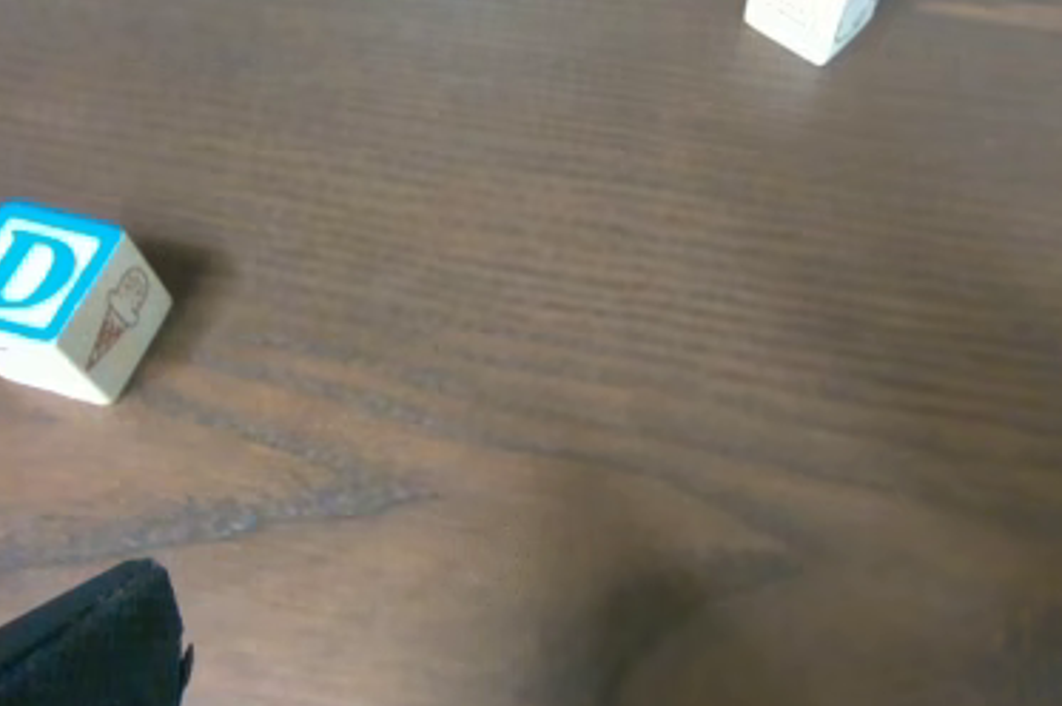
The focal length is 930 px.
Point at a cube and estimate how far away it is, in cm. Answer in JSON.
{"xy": [46, 300], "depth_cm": 18.9}
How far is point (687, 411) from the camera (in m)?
0.216
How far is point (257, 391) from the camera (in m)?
0.214
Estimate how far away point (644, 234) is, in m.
0.242
